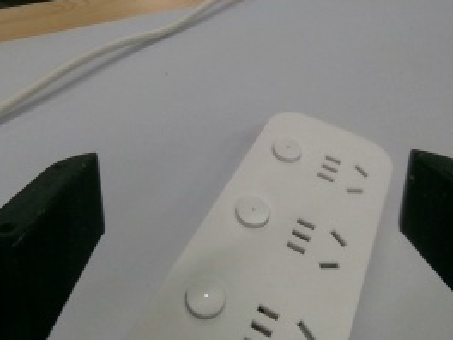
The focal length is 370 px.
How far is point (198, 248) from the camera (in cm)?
14.7
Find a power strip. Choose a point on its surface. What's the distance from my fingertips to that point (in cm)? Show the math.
Where the fingertips would meet: pixel (243, 174), depth: about 11.4 cm
Power strip: pixel (277, 236), depth: about 15.3 cm
Ahead = object depth - fingertip depth = 15.3 - 11.4 = 3.9 cm
Right of the fingertips: about 1.7 cm
Down from the fingertips: about 2.8 cm
Distance = sqrt(ahead^2 + right^2 + down^2) = sqrt(3.9^2 + 1.7^2 + 2.8^2) = 5.1 cm
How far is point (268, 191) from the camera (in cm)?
16.8
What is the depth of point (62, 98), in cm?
24.3
